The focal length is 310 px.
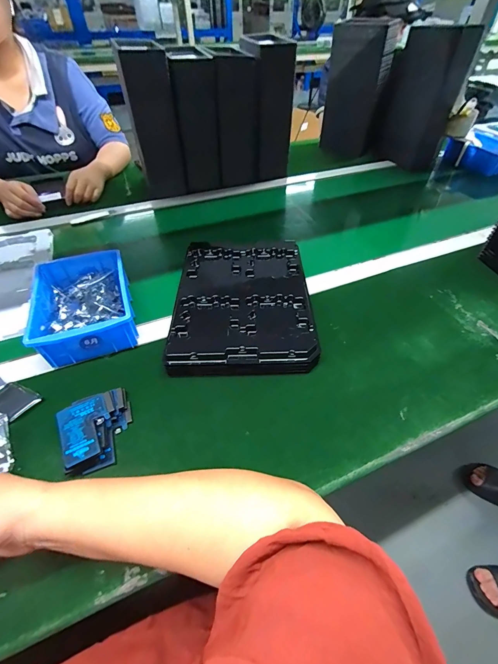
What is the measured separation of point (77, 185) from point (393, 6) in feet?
4.349

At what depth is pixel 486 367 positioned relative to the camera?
0.429 m

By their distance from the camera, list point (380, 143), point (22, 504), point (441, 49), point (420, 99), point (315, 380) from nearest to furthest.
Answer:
point (22, 504), point (315, 380), point (441, 49), point (420, 99), point (380, 143)

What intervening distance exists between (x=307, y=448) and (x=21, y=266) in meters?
0.647

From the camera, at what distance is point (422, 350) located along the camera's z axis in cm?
45.7

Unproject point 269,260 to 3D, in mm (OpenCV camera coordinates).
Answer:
(40, -134, 590)

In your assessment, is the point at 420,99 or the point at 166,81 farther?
the point at 420,99

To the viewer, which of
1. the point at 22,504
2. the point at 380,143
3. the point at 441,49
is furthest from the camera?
the point at 380,143

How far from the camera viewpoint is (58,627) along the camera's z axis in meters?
0.260

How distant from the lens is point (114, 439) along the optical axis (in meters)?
0.372

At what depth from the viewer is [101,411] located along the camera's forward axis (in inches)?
14.48

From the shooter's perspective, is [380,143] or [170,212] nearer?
[170,212]

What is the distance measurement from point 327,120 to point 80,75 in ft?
2.569

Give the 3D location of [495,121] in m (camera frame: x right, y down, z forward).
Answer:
(0.937, -0.793, 1.146)

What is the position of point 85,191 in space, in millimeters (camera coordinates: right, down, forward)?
(-417, -355, 809)

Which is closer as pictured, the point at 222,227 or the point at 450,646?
the point at 222,227

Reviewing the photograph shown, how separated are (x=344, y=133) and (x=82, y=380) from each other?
1.143 metres

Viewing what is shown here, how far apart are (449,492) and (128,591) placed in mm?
1111

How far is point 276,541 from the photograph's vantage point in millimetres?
210

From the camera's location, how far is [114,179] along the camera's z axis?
91.4 centimetres

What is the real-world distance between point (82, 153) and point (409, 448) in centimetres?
121.1

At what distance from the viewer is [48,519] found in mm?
227

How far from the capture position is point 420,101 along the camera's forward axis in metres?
0.908
